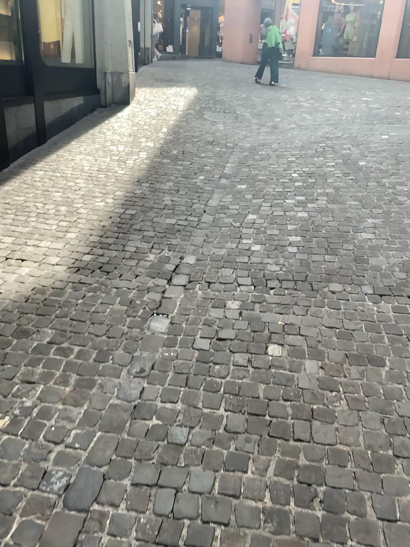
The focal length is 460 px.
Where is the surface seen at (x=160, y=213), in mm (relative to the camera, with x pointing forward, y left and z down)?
(4031, 388, -474)

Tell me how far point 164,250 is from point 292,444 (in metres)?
1.91

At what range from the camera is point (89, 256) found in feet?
10.8

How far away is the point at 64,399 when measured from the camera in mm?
2055

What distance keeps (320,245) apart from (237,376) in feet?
5.27

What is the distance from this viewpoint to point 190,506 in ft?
5.28

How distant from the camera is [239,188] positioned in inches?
181

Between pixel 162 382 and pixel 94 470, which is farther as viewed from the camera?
pixel 162 382

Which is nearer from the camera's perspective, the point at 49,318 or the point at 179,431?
the point at 179,431

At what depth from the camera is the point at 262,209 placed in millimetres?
4113

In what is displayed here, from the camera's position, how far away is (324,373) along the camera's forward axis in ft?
7.29

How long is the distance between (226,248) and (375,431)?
1.86 meters

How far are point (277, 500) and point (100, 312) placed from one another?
1477mm

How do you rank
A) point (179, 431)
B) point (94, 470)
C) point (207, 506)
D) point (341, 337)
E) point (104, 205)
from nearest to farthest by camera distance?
point (207, 506), point (94, 470), point (179, 431), point (341, 337), point (104, 205)

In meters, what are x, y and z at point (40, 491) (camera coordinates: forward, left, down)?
(1.66, 0.59, 0.81)

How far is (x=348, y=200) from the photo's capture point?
13.9 feet

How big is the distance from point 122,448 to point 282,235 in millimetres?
2282

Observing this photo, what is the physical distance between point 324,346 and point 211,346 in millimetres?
596

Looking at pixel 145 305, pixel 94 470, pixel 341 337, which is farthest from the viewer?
pixel 145 305

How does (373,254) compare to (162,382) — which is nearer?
(162,382)

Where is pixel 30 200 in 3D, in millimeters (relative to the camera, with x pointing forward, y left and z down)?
(4219, 1607, -614)

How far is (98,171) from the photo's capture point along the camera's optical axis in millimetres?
4996

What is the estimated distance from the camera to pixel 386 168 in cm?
496
